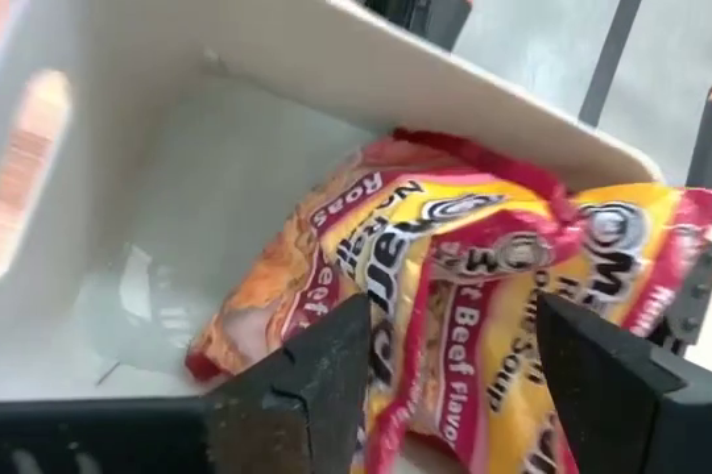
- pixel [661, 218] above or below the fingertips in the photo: above
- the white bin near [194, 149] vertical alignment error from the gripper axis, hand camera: 2.8 centimeters up
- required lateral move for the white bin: left
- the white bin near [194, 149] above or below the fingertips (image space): above
